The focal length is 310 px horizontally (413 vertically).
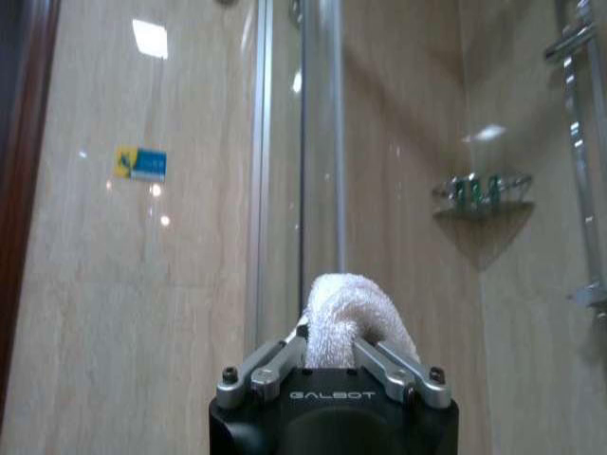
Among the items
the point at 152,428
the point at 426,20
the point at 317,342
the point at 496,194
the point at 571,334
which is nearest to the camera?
the point at 317,342

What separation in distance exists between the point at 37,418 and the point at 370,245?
916mm

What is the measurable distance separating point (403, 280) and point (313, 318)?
0.93 metres

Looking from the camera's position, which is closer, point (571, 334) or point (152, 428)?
point (152, 428)

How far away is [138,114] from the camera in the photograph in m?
0.84

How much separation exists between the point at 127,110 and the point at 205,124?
0.659ft

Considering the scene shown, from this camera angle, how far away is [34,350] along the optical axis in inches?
27.15

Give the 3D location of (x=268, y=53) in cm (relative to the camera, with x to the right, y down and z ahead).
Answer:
(-12.1, -41.9, 95.9)

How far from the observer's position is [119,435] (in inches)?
28.26

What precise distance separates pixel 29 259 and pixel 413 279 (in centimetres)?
107.1

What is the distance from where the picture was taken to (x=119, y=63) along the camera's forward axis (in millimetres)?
842

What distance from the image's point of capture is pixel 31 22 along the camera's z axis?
0.78m

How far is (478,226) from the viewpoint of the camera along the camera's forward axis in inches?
46.74

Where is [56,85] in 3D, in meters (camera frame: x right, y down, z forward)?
(-0.640, -0.283, 0.783)

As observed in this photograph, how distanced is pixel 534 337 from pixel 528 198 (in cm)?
33.7

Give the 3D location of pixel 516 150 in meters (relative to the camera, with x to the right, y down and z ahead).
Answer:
(0.727, -0.219, 1.077)

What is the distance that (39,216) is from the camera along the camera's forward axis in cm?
73.0

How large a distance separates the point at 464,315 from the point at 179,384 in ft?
3.14

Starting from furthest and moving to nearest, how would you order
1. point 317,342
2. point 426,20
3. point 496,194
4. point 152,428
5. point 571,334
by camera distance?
point 426,20 > point 496,194 > point 571,334 > point 152,428 > point 317,342

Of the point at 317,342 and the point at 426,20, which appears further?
the point at 426,20

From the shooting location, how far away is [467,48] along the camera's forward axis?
1.30 meters

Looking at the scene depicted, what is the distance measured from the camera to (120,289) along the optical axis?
2.501 ft
